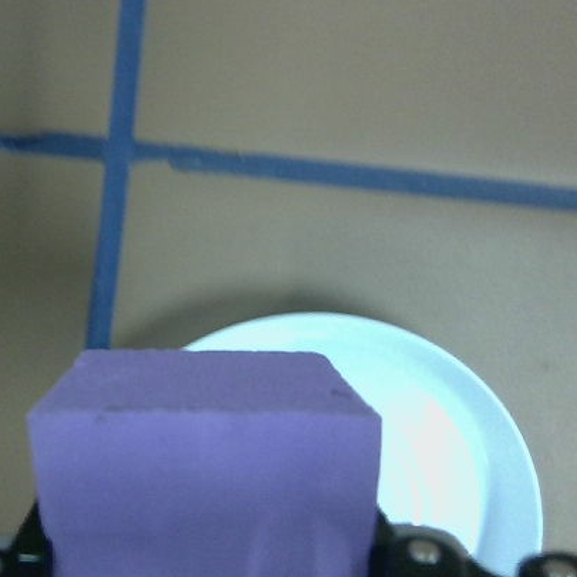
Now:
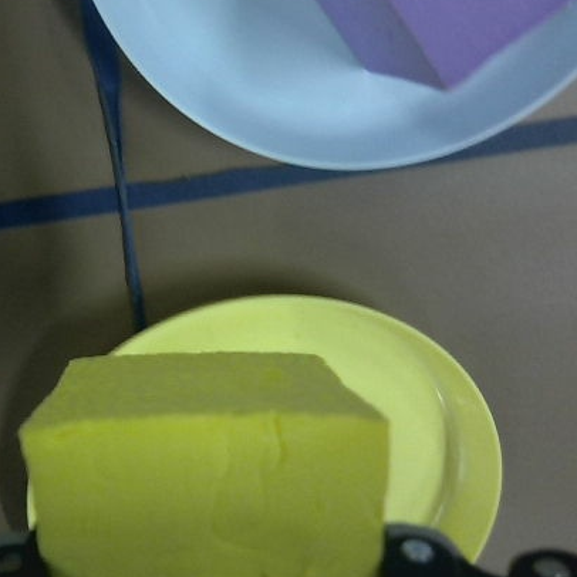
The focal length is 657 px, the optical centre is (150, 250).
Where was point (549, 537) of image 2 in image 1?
out of view
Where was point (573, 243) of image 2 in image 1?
out of view
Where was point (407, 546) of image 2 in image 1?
on the gripper
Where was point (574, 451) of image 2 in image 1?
out of view
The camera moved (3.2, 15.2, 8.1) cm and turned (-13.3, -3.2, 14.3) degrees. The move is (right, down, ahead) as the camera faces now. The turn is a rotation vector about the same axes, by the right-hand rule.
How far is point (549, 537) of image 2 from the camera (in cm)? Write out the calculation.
Match in image 1: out of view, so can't triangulate
Depth ≈ 29.5 cm
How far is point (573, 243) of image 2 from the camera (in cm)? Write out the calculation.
Match in image 1: out of view, so can't triangulate
Depth ≈ 24.9 cm
